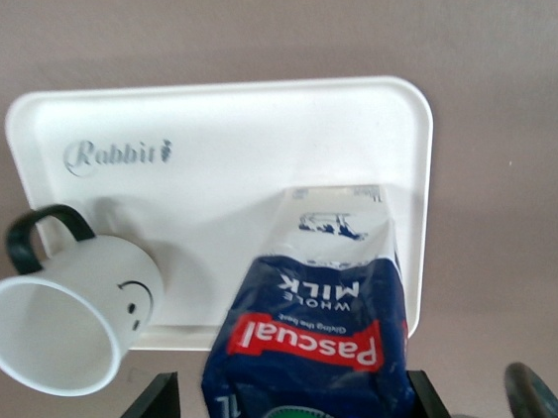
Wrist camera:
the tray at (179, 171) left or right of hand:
left
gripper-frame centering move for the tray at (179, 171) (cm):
9 left, then 10 up
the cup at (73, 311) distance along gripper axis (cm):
13
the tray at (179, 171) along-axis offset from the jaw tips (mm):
145
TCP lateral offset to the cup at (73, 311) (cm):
18 left
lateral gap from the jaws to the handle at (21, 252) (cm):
19 left
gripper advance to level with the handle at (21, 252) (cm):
10
